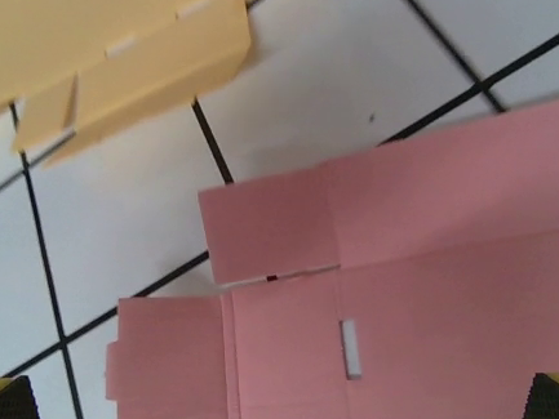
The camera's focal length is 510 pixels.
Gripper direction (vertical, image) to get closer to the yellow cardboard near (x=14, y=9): up.
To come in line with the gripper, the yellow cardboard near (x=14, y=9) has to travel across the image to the right.
